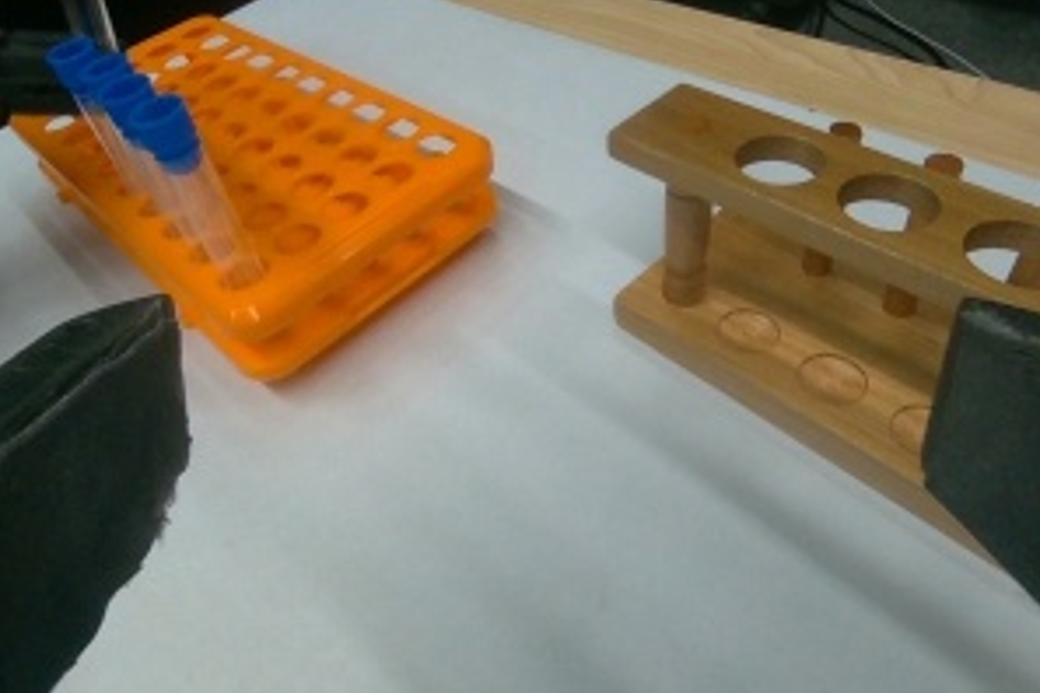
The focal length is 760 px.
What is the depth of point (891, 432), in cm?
21.8
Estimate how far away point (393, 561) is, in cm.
22.9
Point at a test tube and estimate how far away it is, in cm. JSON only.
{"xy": [211, 225], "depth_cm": 24.2}
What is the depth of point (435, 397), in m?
0.272
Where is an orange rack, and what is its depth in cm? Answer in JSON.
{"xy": [355, 173], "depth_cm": 29.6}
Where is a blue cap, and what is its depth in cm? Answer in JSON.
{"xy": [162, 127], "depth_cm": 21.2}
